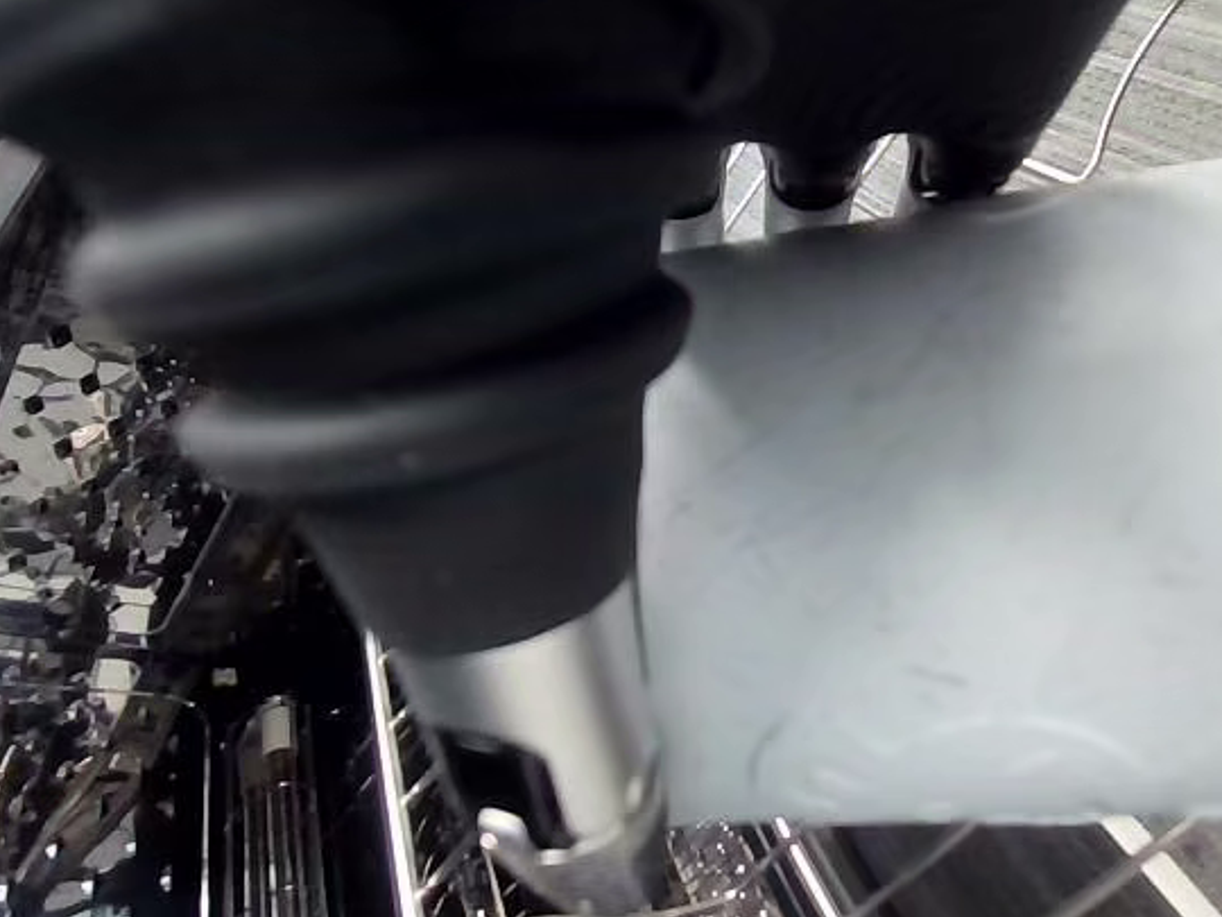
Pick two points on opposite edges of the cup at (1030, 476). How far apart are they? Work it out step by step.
Physical size ≈ 7.4 cm
Edge pixels: (1030, 198), (1030, 823)
Size in pixels = 823 − 198 = 625 px
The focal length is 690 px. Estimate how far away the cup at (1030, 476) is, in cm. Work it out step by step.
Depth = focal length × physical size ÷ size in pixels = 690 × 7.4 ÷ 625 = 8.2 cm
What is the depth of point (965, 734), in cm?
7.6
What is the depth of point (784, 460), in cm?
8.0
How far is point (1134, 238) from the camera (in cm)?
7.6
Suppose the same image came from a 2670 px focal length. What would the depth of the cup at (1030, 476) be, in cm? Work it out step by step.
Depth = focal length × physical size ÷ size in pixels = 2670 × 7.4 ÷ 625 = 31.6 cm
